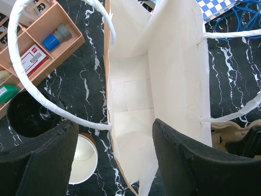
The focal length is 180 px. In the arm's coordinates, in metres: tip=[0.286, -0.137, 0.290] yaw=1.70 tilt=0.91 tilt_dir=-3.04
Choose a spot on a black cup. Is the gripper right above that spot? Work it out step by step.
Black cup: pixel (29, 114)
Spot straight below the gripper: (112, 111)
Offset right in the picture ≈ -0.177 m
Offset up in the picture ≈ -0.005 m
Picture right, in the arm's axes = (cos(yaw), sin(yaw)) = (cos(1.70), sin(1.70)) = (-0.129, 0.992)
Picture up, in the arm's axes = (-sin(yaw), cos(yaw)) = (-0.992, -0.129)
Move = offset right · picture right + offset up · picture up = -0.177 · (-0.129, 0.992) + (-0.005) · (-0.992, -0.129) = (0.028, -0.175) m
New position = tip + move = (0.286, -0.137) + (0.028, -0.175) = (0.314, -0.312) m
Distance to move = √(0.028² + (-0.175)²) = 0.177 m
Lined up (within 0.02 m)? 0.177 ≥ 0.02, so no
